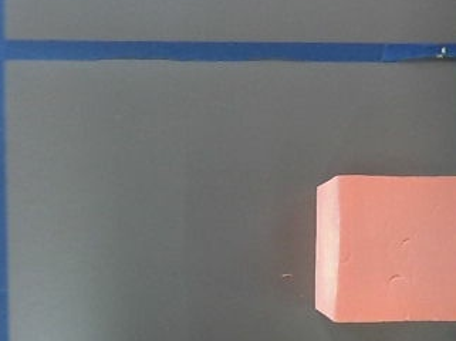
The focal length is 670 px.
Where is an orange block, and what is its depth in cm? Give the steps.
Pixel: (392, 249)
Endpoints: (392, 176), (392, 320)
Apparent size = 320 - 176 = 144 px
Real size ~ 6.0 cm
Depth = focal length * real size / apparent size = 670 * 6.0 / 144 = 27.9 cm
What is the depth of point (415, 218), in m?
0.279
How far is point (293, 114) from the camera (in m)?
0.336
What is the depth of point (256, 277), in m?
0.337
